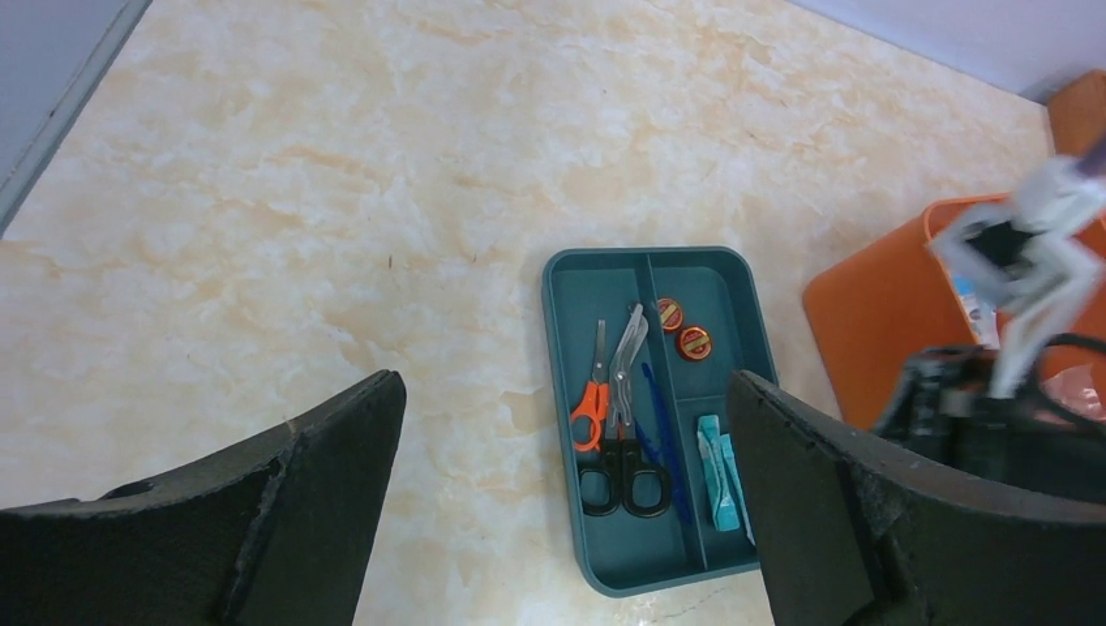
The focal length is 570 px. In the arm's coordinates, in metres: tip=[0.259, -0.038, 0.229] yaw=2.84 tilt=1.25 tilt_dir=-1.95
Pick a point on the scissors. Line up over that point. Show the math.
Scissors: at (620, 466)
Where the gripper would land: (477, 467)
Error right in the image ≈ 0.088 m
Error up in the image ≈ 0.002 m
Image right, in the arm's axes = (cos(yaw), sin(yaw)) = (cos(2.84), sin(2.84)) = (-0.955, 0.297)
Image up, in the arm's axes = (-sin(yaw), cos(yaw)) = (-0.297, -0.955)
Move = error right × image right + error up × image up = 0.088 × (-0.955, 0.297) + 0.002 × (-0.297, -0.955) = (-0.085, 0.024) m
Target = tip + move = (0.259, -0.038) + (-0.085, 0.024) = (0.174, -0.014) m
Distance to move = √((-0.085)² + 0.024²) = 0.088 m
Lined up to begin with (within 0.02 m)? 0.088 ≥ 0.02, so no
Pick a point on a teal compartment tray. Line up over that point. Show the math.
Teal compartment tray: at (639, 554)
Where the gripper would land: (477, 467)
Error right in the image ≈ 0.104 m
Error up in the image ≈ -0.050 m
Image right, in the arm's axes = (cos(yaw), sin(yaw)) = (cos(2.84), sin(2.84)) = (-0.955, 0.297)
Image up, in the arm's axes = (-sin(yaw), cos(yaw)) = (-0.297, -0.955)
Move = error right × image right + error up × image up = 0.104 × (-0.955, 0.297) + (-0.050) × (-0.297, -0.955) = (-0.084, 0.079) m
Target = tip + move = (0.259, -0.038) + (-0.084, 0.079) = (0.175, 0.041) m
Distance to move = √((-0.084)² + 0.079²) = 0.115 m
Lined up to begin with (within 0.02 m)? 0.115 ≥ 0.02, so no
